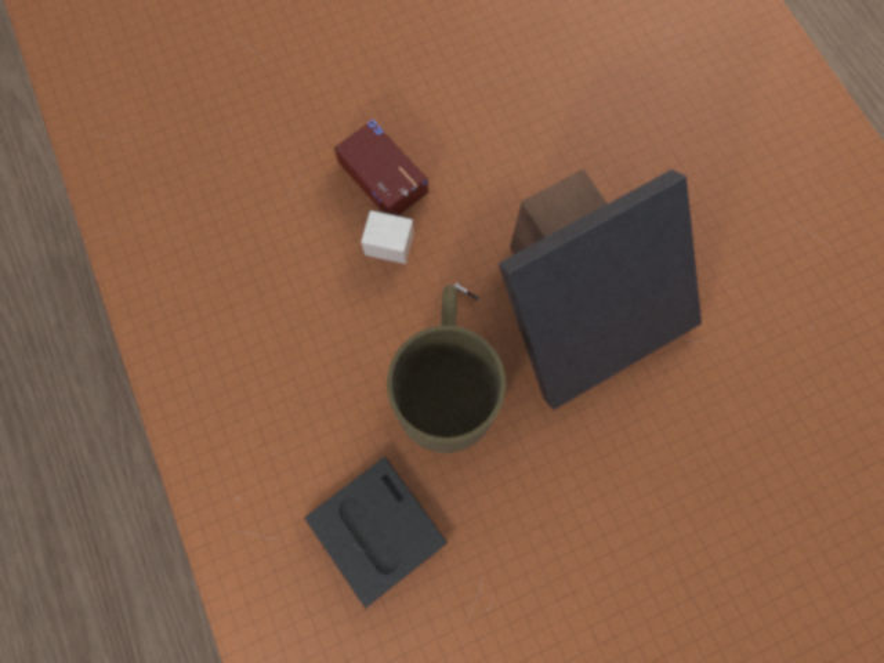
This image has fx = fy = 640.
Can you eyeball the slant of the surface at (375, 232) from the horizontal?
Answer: 0 deg
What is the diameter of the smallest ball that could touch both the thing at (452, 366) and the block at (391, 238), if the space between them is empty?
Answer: 0.048m
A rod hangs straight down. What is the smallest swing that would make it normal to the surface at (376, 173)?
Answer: 0 deg
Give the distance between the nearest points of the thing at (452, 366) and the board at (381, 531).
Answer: 0.021m
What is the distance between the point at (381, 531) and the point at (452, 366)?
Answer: 0.123m
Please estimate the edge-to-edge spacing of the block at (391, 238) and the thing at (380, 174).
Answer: 0.005m
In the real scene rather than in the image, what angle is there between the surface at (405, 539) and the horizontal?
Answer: 0 deg
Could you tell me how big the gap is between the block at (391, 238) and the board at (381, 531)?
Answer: 0.145m
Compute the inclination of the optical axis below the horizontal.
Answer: 75 deg
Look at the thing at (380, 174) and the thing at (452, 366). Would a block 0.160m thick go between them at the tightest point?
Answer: no
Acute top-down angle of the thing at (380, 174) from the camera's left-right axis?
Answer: 50 deg
